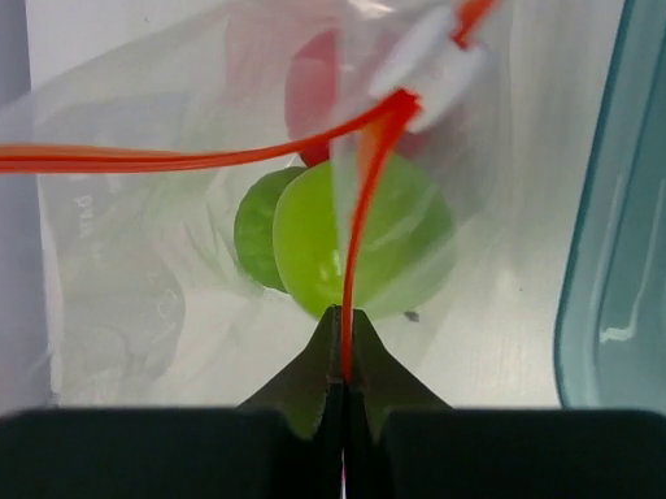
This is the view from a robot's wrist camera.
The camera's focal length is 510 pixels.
Input: What distance separates point (229, 396) from the camera?
Options: 277 millimeters | 433 millimeters | 1056 millimeters | 676 millimeters
Output: 433 millimeters
Input: From the camera, how far is point (484, 224)?
Options: 273 millimeters | 404 millimeters | 185 millimeters
Output: 273 millimeters
Input: Between point (349, 333) and point (484, 224), what's the distance?
Options: 175 millimeters | 753 millimeters | 363 millimeters
Output: 175 millimeters
Input: Depth estimate for point (349, 333), please.
Options: 232 millimeters | 121 millimeters
Output: 121 millimeters
Input: Where along the depth axis is point (481, 261), counting from the camera?
Options: 776 millimeters | 464 millimeters | 1299 millimeters | 277 millimeters
Output: 277 millimeters
Input: Length of the straight line joining point (229, 396) and point (134, 115)?
Options: 160 millimeters | 94 millimeters | 55 millimeters | 272 millimeters
Output: 272 millimeters
Input: How far does point (217, 280) lie from the point of view of this shot?
Options: 151 millimeters | 730 millimeters | 255 millimeters | 432 millimeters
Output: 432 millimeters
Input: Report the point-to-point distance between point (481, 261) and point (217, 280).
Options: 148 millimeters | 237 millimeters
Output: 237 millimeters
